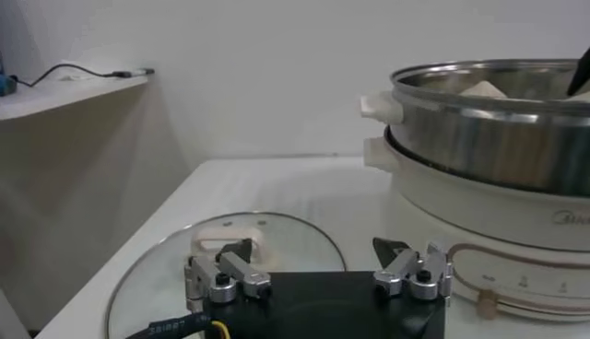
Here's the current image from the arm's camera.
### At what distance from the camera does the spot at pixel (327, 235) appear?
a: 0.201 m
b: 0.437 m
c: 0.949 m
b

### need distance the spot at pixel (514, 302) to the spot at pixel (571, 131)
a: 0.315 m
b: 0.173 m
b

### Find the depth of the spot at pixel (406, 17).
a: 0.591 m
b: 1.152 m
a

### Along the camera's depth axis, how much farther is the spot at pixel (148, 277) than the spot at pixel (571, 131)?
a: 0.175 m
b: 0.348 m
a

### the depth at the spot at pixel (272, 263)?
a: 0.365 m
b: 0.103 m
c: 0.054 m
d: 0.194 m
a

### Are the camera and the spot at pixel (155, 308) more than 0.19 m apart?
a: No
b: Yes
b

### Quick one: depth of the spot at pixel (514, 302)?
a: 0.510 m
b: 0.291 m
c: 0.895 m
b

